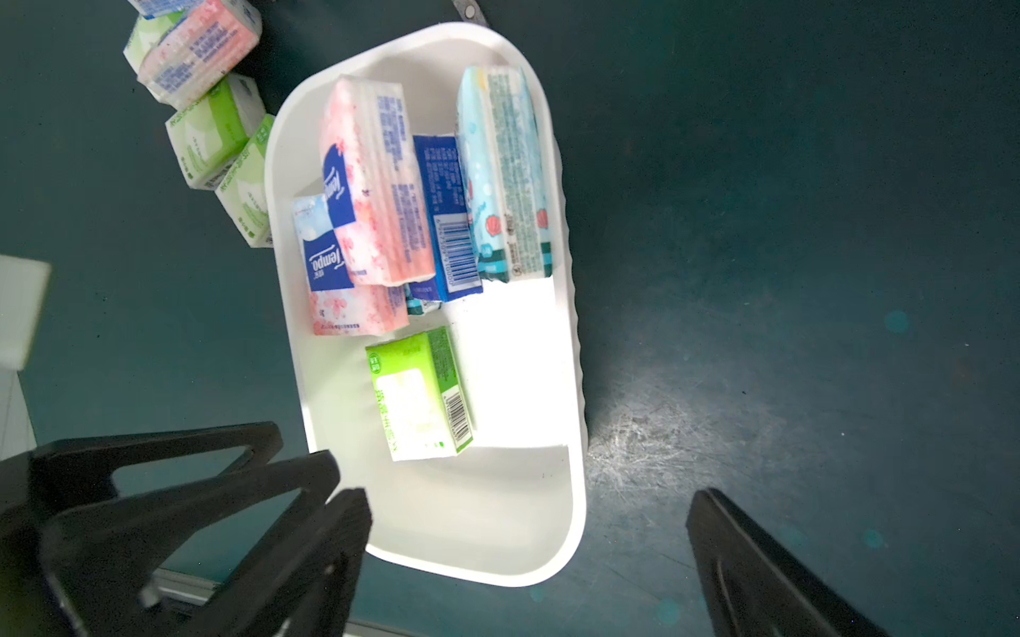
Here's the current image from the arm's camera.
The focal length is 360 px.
**Tell me which of the dark blue pack near <447, 221> and the teal pack near <502, 177> is more distant from the lens.**
the dark blue pack

**Let's figure out how wide the teal pack near <502, 177> is. Roughly is fine.**
about 3 cm

